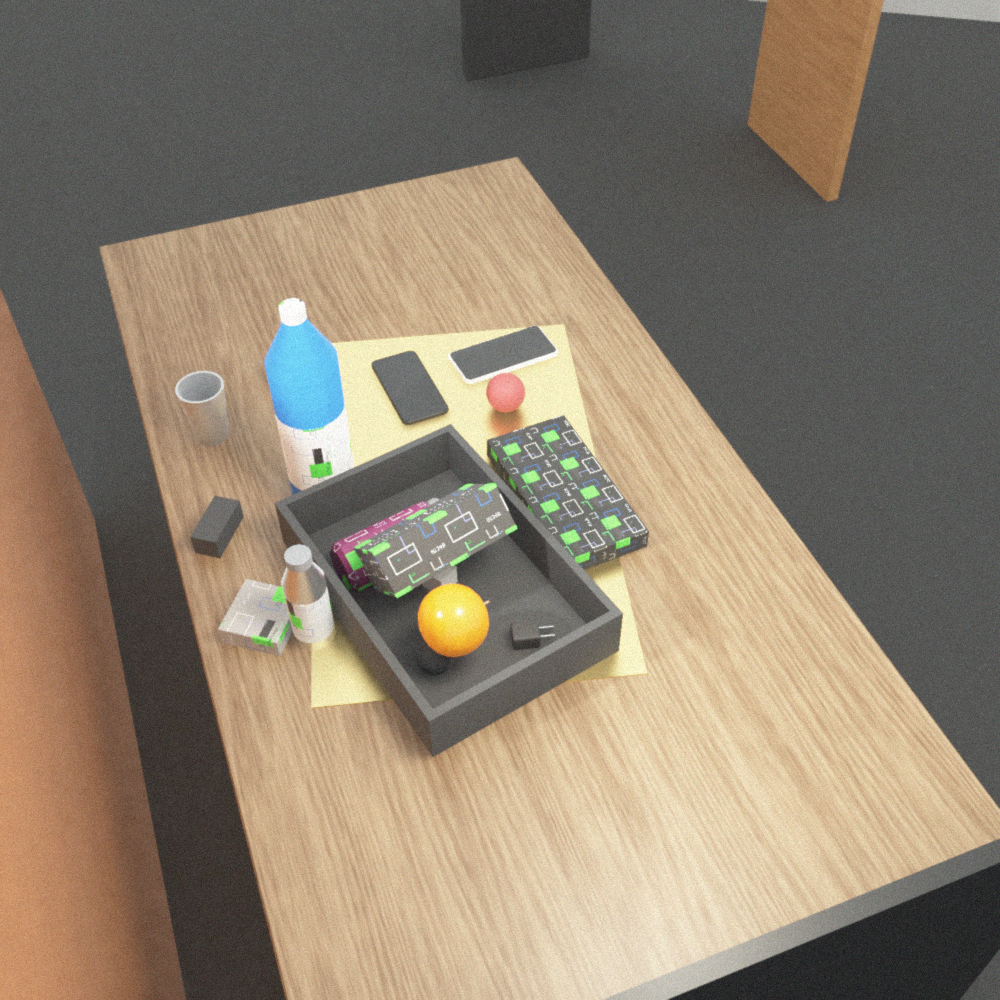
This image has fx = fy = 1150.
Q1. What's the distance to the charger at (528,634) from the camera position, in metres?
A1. 1.37 m

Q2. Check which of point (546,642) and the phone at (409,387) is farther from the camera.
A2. the phone at (409,387)

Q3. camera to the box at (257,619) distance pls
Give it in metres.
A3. 1.39 m

